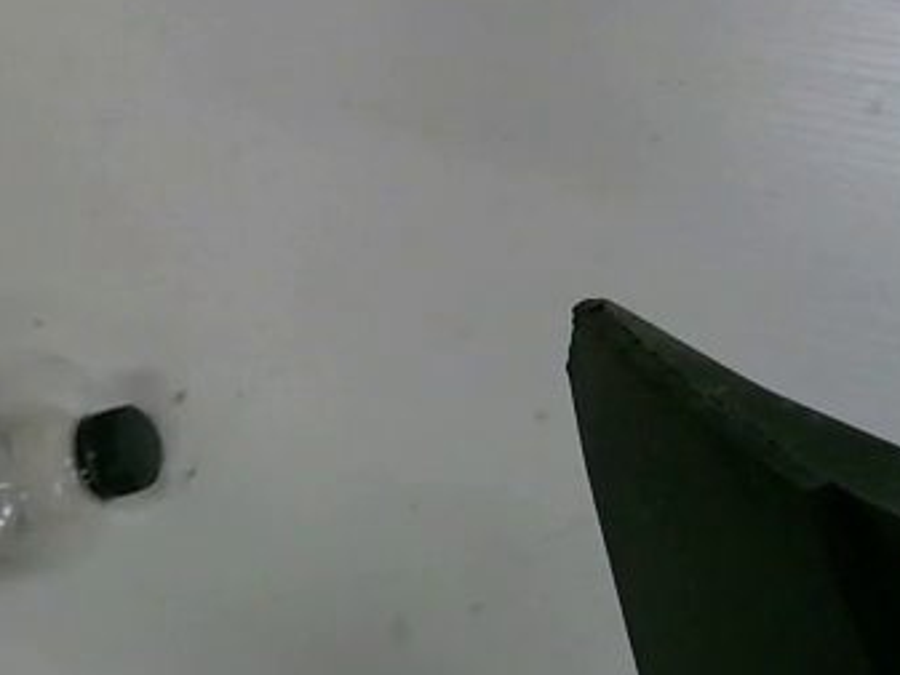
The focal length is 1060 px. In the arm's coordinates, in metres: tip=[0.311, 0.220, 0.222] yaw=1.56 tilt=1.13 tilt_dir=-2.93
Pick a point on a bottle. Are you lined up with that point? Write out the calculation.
Bottle: at (22, 476)
Where the gripper would land, going straight down: (561, 370)
Gap right in the image ≈ -0.176 m
Gap up in the image ≈ -0.032 m
Image right, in the arm's axes = (cos(yaw), sin(yaw)) = (cos(1.56), sin(1.56)) = (0.011, 1.000)
Image up, in the arm's axes = (-sin(yaw), cos(yaw)) = (-1.000, 0.011)
Move = gap right * image right + gap up * image up = -0.176 * (0.011, 1.000) + (-0.032) * (-1.000, 0.011) = (0.030, -0.176) m
Target = tip + move = (0.311, 0.220) + (0.030, -0.176) = (0.341, 0.044) m
Length of the move = sqrt(0.030^2 + (-0.176)^2) = 0.179 m
Lined up (within 0.02 m)? 0.179 >= 0.02, so no
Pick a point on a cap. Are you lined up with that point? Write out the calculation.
Cap: at (118, 444)
Where the gripper would land, going straight down: (561, 370)
Gap right in the image ≈ -0.140 m
Gap up in the image ≈ -0.021 m
Image right, in the arm's axes = (cos(yaw), sin(yaw)) = (cos(1.56), sin(1.56)) = (0.011, 1.000)
Image up, in the arm's axes = (-sin(yaw), cos(yaw)) = (-1.000, 0.011)
Move = gap right * image right + gap up * image up = -0.140 * (0.011, 1.000) + (-0.021) * (-1.000, 0.011) = (0.019, -0.140) m
Target = tip + move = (0.311, 0.220) + (0.019, -0.140) = (0.330, 0.080) m
Length of the move = sqrt(0.019^2 + (-0.140)^2) = 0.141 m
Lined up (within 0.02 m)? 0.141 >= 0.02, so no
